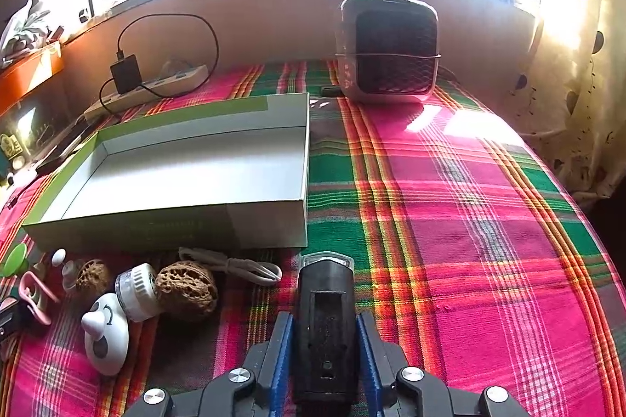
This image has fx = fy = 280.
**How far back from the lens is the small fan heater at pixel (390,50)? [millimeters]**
233 mm

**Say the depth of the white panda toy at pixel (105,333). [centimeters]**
10.1 cm

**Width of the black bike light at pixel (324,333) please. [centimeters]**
2.5 cm

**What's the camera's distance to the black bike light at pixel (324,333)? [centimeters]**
10.7 cm

